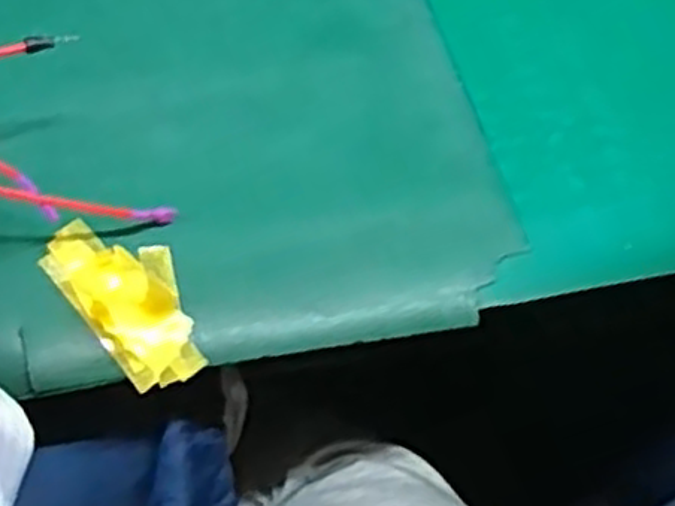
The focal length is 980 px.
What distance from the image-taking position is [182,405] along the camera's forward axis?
20.31 inches

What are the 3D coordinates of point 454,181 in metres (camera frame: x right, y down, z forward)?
(0.058, -0.038, 0.518)

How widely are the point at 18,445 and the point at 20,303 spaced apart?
0.07 metres

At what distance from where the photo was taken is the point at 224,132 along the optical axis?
0.51 metres

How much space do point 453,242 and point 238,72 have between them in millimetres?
143

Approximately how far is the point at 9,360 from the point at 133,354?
0.06 metres

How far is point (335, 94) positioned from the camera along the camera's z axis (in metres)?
0.53

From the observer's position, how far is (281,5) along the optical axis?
0.54 m

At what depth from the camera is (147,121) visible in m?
0.50

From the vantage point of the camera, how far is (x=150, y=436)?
51.4 cm

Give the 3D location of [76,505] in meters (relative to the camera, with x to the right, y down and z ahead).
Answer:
(-0.135, 0.131, 0.499)

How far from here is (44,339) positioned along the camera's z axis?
440mm

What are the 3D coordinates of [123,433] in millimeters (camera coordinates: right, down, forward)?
(-113, 95, 509)

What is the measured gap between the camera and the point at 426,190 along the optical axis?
1.681ft

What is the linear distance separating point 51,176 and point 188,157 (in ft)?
0.23

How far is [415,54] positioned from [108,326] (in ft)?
0.76

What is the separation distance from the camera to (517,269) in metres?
0.51
